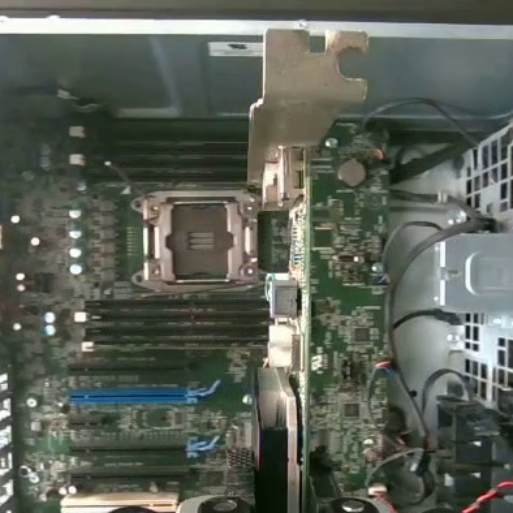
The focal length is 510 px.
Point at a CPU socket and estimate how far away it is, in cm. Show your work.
Pixel: (198, 232)
Edges: (144, 242), (256, 240)
Span in pixels = √((256 - 144)² + (242 - 240)²) = 112 px
Physical span ≈ 8.3 cm
Depth = focal length × physical span / span in pixels = 510 × 8.3 / 112 = 37.8 cm
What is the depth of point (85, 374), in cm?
38.4
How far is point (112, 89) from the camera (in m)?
0.33
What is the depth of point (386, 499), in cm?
39.5
